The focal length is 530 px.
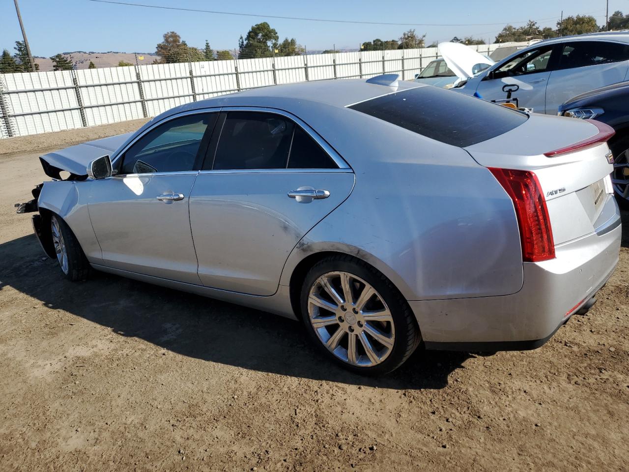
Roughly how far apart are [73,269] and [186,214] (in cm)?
190

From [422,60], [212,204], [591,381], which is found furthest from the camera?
[422,60]

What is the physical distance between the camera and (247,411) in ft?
9.45

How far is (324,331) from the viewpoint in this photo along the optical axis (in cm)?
314

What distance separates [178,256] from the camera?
3.81 metres

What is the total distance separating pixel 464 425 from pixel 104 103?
2231 centimetres

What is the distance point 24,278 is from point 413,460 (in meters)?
4.49

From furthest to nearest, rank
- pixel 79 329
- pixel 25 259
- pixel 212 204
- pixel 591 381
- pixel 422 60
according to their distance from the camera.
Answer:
1. pixel 422 60
2. pixel 25 259
3. pixel 79 329
4. pixel 212 204
5. pixel 591 381

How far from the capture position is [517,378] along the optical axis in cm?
292

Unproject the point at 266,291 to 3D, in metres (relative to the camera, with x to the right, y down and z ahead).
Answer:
(-0.31, 0.35, 3.35)

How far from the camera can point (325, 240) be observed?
2.84m

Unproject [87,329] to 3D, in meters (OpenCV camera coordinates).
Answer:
(-1.75, 0.72, 4.05)

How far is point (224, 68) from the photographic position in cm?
2517

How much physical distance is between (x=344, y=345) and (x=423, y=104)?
155cm

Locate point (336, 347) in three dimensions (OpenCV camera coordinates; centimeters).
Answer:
(13, 66, 312)

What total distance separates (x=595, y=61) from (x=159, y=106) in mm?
19796

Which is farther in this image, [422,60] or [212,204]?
[422,60]

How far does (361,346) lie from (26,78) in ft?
68.5

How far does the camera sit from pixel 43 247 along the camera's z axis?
5379 millimetres

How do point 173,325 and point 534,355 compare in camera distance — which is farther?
point 173,325

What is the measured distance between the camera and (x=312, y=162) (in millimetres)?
3029

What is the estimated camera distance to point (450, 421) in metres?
2.63

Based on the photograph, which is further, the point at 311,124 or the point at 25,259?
the point at 25,259
